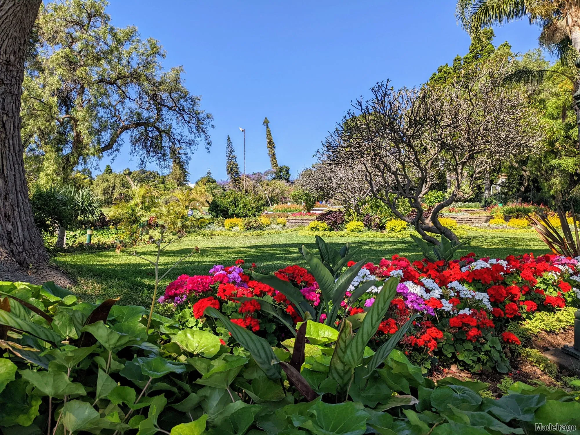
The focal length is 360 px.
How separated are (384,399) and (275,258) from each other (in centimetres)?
765

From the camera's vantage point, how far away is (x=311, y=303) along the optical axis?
285cm

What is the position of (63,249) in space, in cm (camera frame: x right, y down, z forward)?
(-602, 84, 948)

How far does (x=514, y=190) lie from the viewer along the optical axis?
2573 cm

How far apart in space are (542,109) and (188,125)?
19.3 meters

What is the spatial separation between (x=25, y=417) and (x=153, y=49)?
16.7 meters

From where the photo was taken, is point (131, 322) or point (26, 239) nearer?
point (131, 322)

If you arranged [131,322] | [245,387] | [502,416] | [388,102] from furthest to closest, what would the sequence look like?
1. [388,102]
2. [131,322]
3. [245,387]
4. [502,416]

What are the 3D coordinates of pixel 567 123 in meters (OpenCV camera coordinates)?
(14.53, -4.91, 18.70)

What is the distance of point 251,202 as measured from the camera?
21266 mm

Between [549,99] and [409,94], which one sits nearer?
[409,94]

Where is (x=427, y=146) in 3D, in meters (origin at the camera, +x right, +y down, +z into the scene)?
(2.80, -1.44, 7.29)

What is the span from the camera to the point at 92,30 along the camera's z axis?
14.1 meters

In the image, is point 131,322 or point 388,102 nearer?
point 131,322

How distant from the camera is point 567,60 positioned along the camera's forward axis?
12.1 meters

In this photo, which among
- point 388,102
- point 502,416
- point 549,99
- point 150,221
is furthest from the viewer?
point 549,99

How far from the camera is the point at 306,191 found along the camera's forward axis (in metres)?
25.7

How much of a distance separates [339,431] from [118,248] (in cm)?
212

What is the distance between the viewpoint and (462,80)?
302 inches

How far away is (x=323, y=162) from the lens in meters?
10.9

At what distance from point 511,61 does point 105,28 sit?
1419cm

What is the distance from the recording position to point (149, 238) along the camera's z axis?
2744 mm

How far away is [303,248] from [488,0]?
44.6 ft
